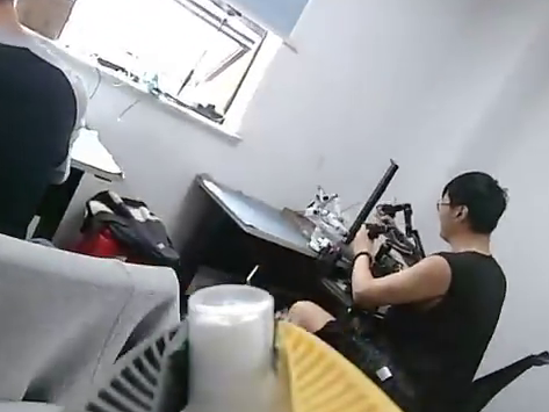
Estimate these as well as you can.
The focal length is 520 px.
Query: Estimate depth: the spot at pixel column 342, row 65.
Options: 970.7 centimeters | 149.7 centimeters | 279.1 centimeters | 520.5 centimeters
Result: 279.1 centimeters
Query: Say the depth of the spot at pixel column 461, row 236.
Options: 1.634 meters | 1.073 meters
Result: 1.634 meters
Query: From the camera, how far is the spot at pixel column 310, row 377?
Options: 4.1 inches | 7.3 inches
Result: 4.1 inches
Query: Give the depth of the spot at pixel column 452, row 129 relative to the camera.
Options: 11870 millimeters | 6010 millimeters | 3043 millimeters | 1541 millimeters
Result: 3043 millimeters
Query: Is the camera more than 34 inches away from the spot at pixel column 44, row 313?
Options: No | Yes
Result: No
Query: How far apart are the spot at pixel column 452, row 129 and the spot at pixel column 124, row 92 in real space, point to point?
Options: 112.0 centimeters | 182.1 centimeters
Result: 182.1 centimeters
